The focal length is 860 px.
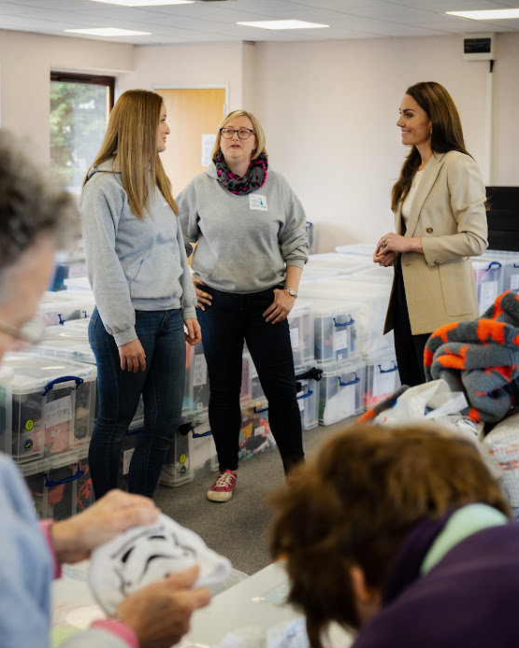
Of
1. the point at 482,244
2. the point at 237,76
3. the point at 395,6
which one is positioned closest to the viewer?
the point at 482,244

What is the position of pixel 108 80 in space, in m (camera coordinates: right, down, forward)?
(-1.61, -2.59, 9.16)

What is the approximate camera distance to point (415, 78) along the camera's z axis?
7.78 meters

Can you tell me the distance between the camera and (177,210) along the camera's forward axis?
9.29 feet

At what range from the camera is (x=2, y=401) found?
2.87 meters

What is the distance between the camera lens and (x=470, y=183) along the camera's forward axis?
302 cm

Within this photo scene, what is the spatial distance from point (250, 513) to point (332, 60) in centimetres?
589

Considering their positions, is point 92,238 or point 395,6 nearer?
point 92,238

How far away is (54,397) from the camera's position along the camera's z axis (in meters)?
2.99

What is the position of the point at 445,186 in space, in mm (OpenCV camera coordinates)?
(660, -489, 3054)

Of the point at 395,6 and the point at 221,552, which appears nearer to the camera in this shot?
the point at 221,552

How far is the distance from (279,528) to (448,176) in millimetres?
2379

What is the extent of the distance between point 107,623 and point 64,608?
2.52 ft

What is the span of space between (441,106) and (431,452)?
2.46 m

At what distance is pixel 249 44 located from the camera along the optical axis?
27.8ft

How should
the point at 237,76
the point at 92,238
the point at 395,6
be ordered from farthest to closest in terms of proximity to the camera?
the point at 237,76 → the point at 395,6 → the point at 92,238

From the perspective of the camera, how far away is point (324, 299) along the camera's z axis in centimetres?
455

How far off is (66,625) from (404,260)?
1.93 metres

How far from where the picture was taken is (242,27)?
7.40m

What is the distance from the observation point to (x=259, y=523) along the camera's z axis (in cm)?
324

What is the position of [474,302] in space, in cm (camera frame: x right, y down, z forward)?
(78, -8, 314)

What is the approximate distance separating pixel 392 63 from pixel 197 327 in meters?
5.66

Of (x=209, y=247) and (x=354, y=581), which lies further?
(x=209, y=247)
